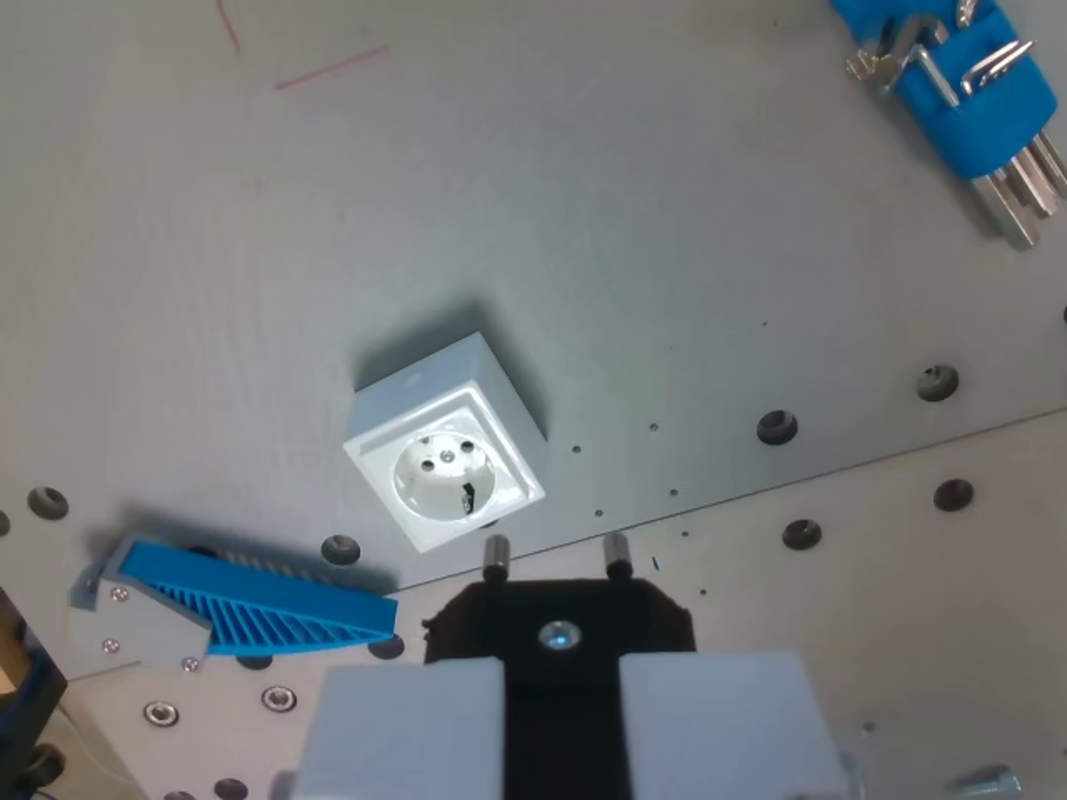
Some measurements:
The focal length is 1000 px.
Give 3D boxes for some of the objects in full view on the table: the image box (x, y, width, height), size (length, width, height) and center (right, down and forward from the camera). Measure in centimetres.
white power socket: [343, 333, 204, 219], [6.3, 6.3, 5.1], [-3.4, 1.5, 42.0] cm
blue plastic clamp: [118, 540, 279, 117], [12.3, 3.5, 3.4], [-12.8, 9.6, 47.3] cm

